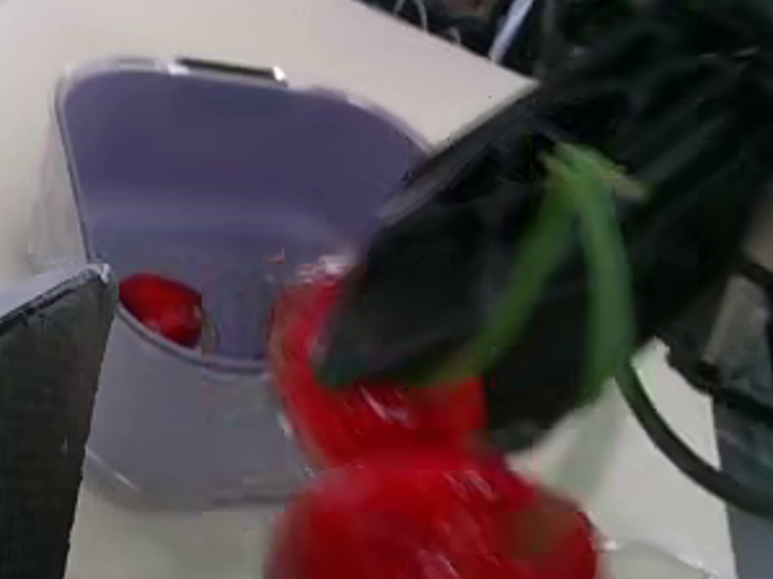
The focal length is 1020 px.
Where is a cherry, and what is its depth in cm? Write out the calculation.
Location: (414, 564)
Endpoints: (267, 563), (598, 563)
Apparent size = 598 − 267 = 331 px
Physical size ≈ 3.5 cm
Depth = focal length × physical size / apparent size = 1020 × 3.5 / 331 = 10.8 cm
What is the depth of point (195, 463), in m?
0.30
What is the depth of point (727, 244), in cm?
15.3
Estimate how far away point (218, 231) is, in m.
0.41
